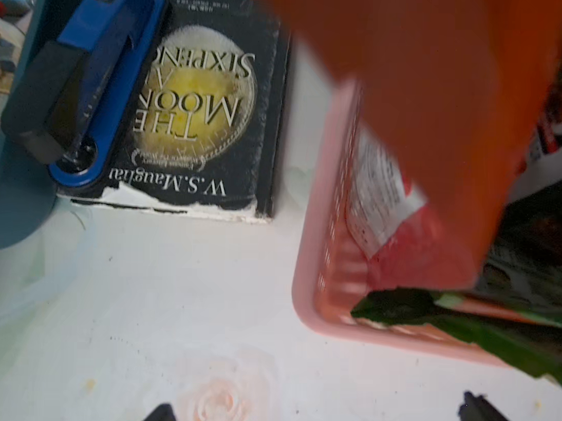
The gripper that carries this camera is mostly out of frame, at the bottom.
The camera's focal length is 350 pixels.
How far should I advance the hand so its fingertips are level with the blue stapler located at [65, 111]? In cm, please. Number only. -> 14.3
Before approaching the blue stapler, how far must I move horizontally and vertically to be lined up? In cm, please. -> left by 14.6, then up by 5.0
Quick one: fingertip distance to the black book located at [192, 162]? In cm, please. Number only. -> 19.6
